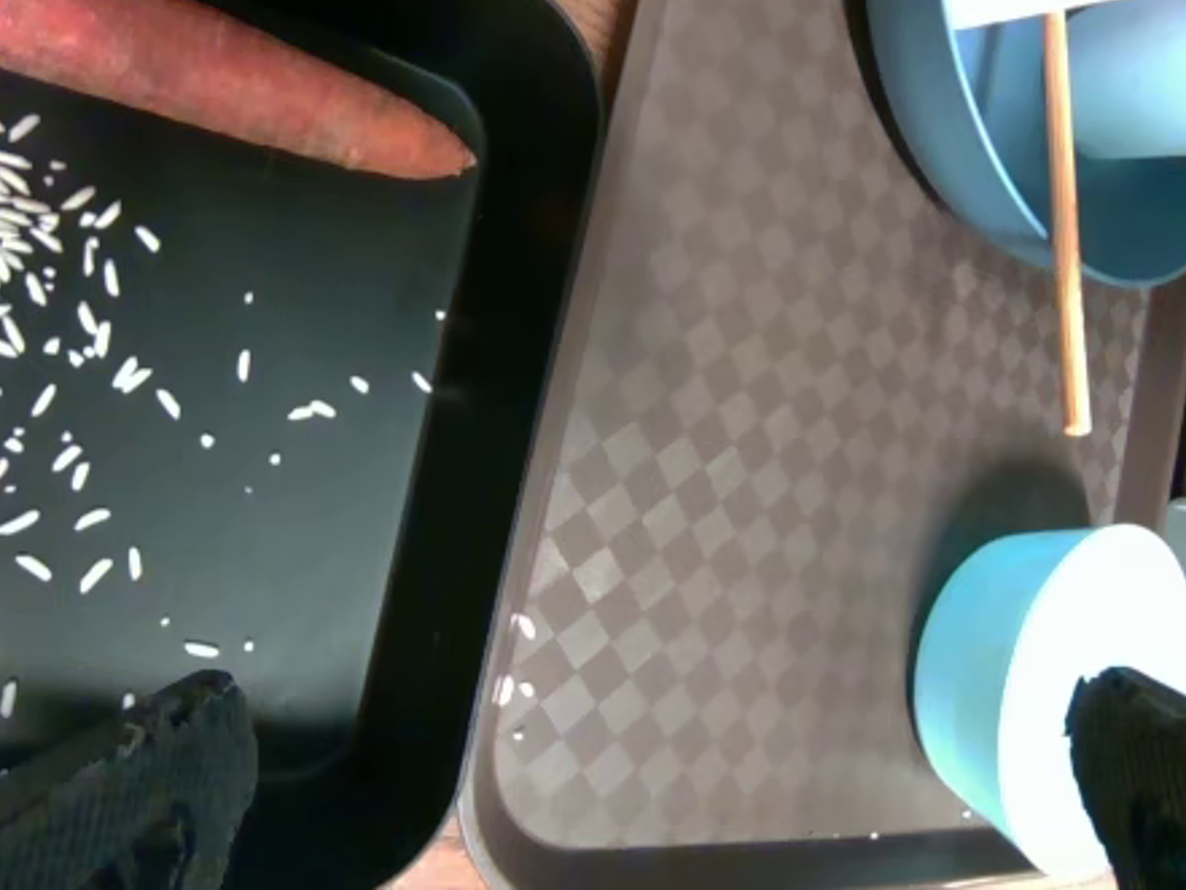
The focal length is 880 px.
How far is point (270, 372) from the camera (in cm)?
18.5
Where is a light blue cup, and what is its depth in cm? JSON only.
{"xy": [1066, 606], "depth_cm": 27.6}
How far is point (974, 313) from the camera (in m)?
0.317
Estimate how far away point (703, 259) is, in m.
0.248
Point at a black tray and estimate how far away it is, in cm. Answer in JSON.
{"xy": [361, 603], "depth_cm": 19.8}
